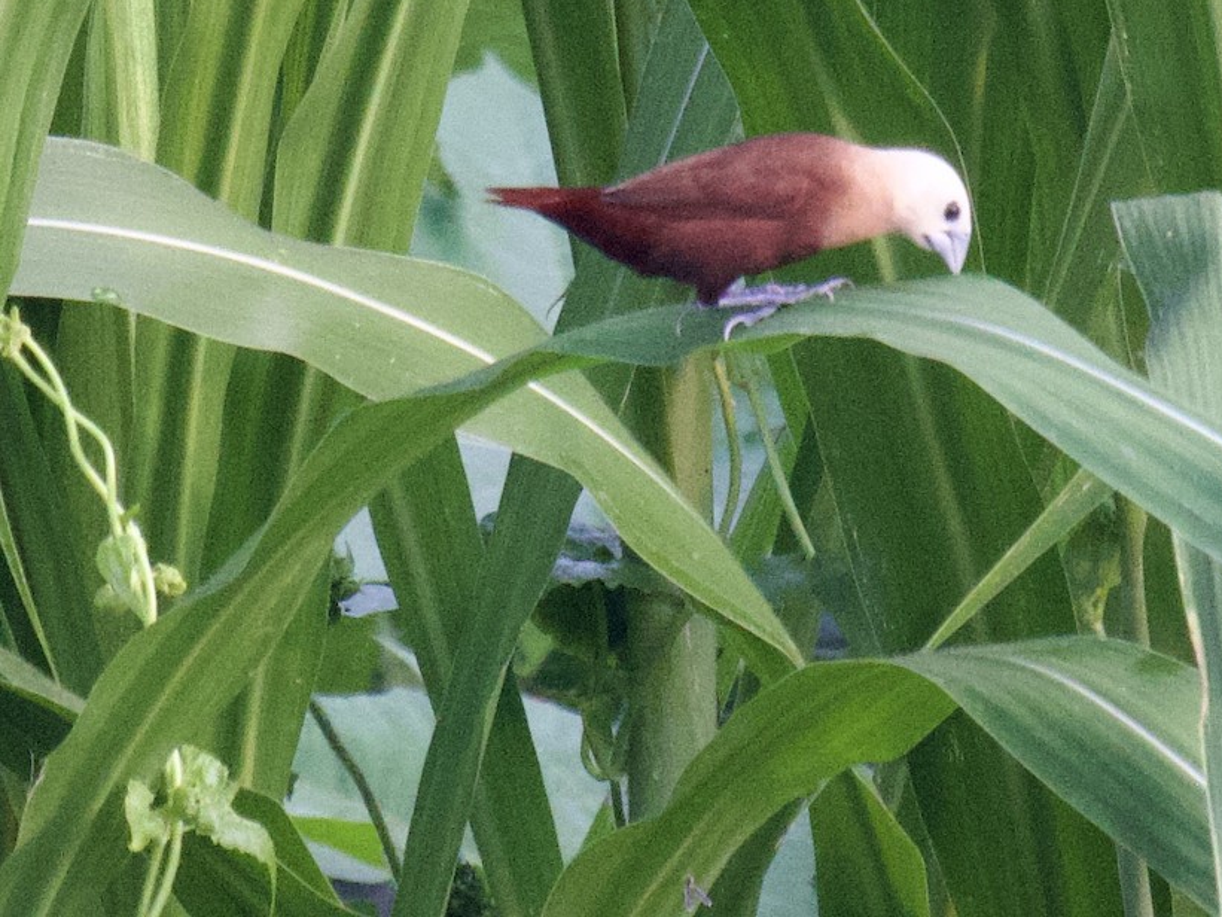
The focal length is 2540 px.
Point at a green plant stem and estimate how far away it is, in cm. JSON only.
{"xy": [776, 460], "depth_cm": 59.2}
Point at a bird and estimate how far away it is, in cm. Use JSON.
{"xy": [761, 215], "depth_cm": 54.7}
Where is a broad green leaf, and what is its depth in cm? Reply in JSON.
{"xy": [357, 338], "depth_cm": 50.5}
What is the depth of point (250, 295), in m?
0.497
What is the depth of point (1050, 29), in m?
0.568
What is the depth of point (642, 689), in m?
0.665
